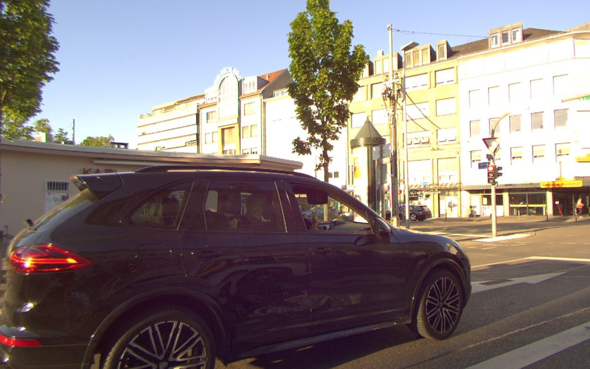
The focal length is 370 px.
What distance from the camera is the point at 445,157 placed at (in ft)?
133

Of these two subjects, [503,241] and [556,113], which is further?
[556,113]

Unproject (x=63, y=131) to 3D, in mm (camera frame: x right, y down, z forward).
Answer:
(-23951, -5240, 37804)

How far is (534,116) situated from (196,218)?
45.3m

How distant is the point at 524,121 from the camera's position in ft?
119

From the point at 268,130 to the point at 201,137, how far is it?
13770 mm

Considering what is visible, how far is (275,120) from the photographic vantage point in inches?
2098

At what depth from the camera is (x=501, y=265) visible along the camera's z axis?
27.0 feet

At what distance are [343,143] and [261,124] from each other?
44.6 feet

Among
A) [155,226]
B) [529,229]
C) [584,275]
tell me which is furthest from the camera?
[529,229]

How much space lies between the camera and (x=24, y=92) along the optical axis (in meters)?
7.73

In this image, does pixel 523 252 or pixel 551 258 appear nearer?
pixel 551 258

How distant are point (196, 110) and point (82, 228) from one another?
63159 millimetres

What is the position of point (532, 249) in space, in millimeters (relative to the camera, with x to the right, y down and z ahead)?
(7147, 1882, 11120)

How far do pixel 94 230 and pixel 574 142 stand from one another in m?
41.9

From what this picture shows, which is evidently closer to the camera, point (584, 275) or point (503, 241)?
point (584, 275)

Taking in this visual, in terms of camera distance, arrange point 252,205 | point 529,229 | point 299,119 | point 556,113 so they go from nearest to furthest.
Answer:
point 252,205 < point 299,119 < point 529,229 < point 556,113

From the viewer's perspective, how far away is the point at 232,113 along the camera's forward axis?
56630 mm

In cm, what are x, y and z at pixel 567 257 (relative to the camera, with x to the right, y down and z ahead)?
(682, 175, 925)

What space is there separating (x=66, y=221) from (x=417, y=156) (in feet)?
140

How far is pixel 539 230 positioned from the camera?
720 inches

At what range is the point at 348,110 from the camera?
40.0 feet

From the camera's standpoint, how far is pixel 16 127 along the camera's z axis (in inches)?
1087
